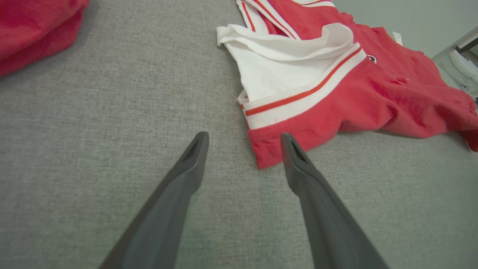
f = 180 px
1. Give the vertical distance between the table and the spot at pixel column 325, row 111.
~1.8 centimetres
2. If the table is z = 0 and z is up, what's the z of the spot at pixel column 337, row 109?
~1.7 centimetres
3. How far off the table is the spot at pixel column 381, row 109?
~1.8 centimetres
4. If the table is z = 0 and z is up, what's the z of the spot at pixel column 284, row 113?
~1.9 centimetres
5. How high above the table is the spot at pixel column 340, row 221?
~6.6 centimetres
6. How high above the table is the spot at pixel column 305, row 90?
~2.2 centimetres
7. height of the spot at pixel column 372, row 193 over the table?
~0.0 centimetres
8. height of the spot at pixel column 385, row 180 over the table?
~0.0 centimetres
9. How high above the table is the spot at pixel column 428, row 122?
~1.5 centimetres
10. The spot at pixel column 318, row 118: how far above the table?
~1.8 centimetres
